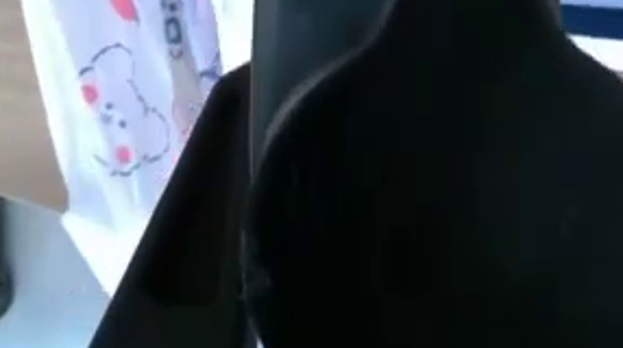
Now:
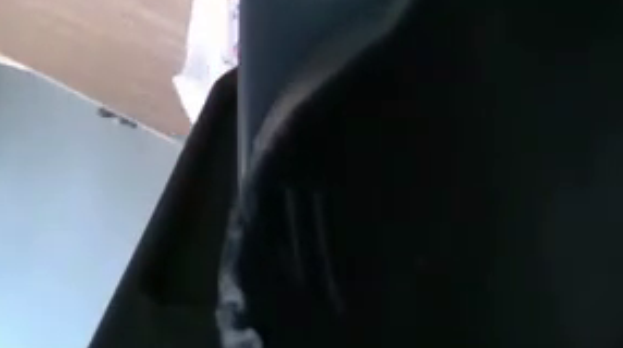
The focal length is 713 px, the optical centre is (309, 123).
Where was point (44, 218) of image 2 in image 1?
hidden
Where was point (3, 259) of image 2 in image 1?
[88, 292]
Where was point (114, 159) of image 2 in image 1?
hidden
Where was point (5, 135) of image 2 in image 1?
hidden
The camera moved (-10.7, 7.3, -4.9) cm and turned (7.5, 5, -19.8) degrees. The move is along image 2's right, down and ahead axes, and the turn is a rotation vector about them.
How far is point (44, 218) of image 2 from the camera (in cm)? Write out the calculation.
In image 1: hidden, so can't triangulate
Depth by eye: about 163.7 cm
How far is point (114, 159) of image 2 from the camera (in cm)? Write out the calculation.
In image 1: hidden, so can't triangulate
Depth by eye: about 156.9 cm
